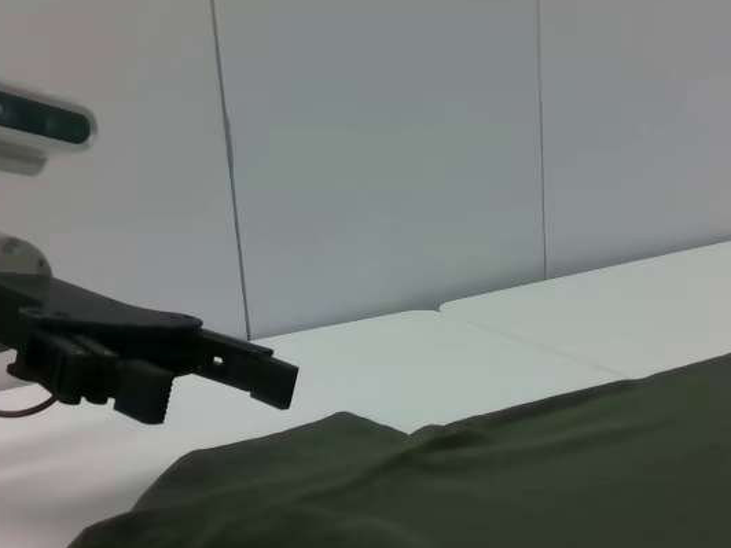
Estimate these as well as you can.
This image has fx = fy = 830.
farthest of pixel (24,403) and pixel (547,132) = Pixel (547,132).
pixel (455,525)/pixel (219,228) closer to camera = Pixel (455,525).
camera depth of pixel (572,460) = 20.3 inches.
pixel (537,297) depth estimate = 37.4 inches.
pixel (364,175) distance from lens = 35.6 inches.
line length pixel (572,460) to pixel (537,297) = 17.7 inches.
